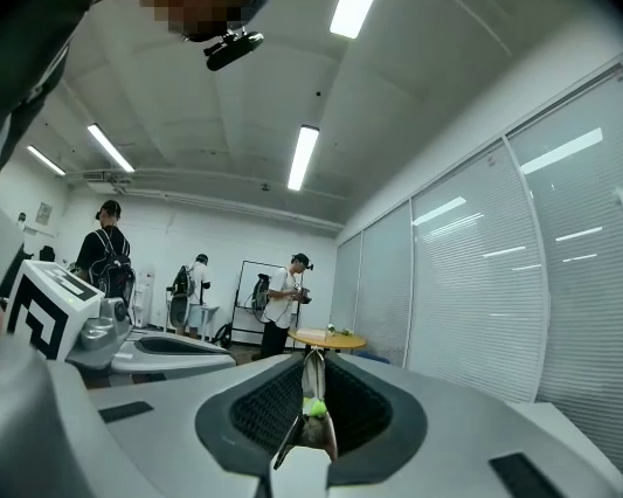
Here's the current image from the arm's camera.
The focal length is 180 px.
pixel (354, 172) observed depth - 10.7 ft
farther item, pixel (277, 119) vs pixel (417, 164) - Pixel (277, 119)
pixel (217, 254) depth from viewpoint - 11.2 ft
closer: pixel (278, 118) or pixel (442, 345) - Pixel (442, 345)
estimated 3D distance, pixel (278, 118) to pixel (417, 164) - 7.0 ft
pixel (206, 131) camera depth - 8.8 ft
